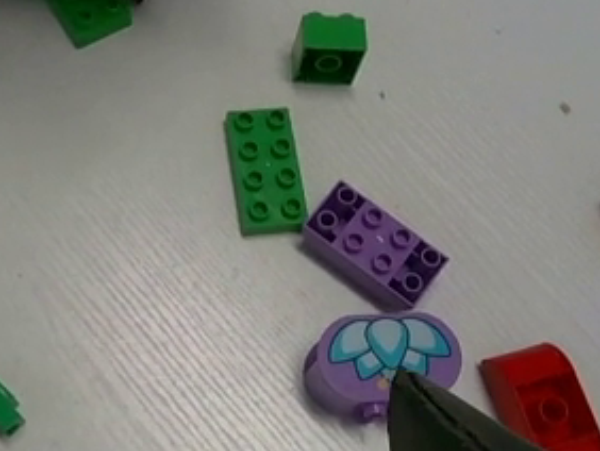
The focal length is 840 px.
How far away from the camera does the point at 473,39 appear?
476mm

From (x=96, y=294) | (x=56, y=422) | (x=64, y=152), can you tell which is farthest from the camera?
(x=64, y=152)

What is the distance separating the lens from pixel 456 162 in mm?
442

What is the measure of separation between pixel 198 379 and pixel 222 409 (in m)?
0.02

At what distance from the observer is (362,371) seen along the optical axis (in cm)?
35.4

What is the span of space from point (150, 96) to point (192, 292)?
10.7 centimetres

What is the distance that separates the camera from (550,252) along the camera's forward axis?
16.97 inches

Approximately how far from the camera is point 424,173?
436 mm

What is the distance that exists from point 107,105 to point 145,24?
0.05 metres

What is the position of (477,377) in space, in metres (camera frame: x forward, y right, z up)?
(0.397, 0.082, -0.072)

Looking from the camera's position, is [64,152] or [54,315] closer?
[54,315]

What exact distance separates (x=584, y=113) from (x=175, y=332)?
9.88 inches

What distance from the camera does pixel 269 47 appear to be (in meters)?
0.45

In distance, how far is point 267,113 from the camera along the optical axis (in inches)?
16.47

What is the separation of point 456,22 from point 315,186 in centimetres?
13.2

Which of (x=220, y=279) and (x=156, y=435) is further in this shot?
(x=220, y=279)

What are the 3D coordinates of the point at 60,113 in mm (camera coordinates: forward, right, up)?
(411, -120, 56)

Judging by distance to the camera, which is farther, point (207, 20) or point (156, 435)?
point (207, 20)

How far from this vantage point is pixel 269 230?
401 mm

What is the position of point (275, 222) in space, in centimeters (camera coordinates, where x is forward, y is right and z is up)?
(39.9, -1.2, 0.1)

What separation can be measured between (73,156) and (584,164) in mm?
263

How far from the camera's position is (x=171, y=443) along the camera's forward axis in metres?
0.36

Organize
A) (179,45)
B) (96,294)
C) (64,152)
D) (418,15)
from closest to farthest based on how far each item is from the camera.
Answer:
(96,294) → (64,152) → (179,45) → (418,15)
